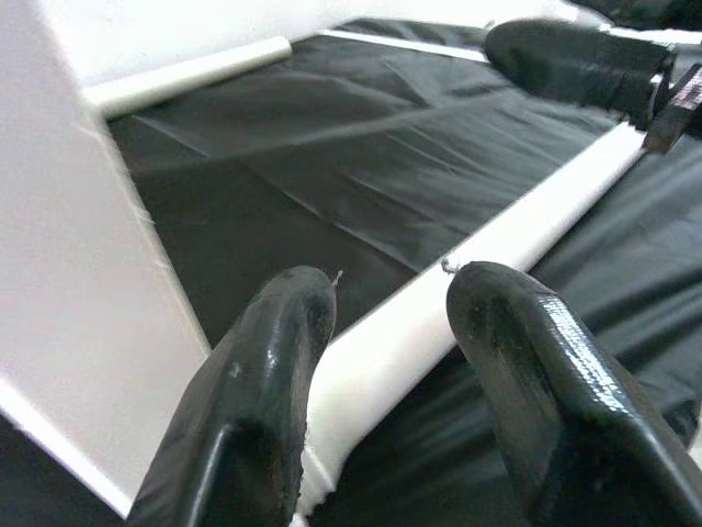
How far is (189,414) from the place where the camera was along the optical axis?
6.0 cm

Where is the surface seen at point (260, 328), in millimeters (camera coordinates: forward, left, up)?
(69, 15, -10)

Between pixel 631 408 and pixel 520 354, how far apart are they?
0.02 metres

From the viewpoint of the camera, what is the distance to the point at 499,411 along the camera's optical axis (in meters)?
0.08

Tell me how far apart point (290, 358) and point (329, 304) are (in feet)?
0.10

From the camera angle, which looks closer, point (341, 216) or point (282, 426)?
point (282, 426)

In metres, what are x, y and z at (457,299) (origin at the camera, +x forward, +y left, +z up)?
(0.097, -0.022, -0.008)

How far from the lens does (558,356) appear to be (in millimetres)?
62

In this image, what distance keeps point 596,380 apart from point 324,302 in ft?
0.17

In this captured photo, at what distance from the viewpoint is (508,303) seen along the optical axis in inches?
2.92

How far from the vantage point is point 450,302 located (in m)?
0.10

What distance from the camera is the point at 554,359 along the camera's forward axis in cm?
6.2

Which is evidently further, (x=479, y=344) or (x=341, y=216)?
(x=341, y=216)

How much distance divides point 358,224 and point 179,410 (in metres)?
0.25

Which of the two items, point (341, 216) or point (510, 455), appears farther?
point (341, 216)

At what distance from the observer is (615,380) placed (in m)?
0.06

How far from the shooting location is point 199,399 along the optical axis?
61mm

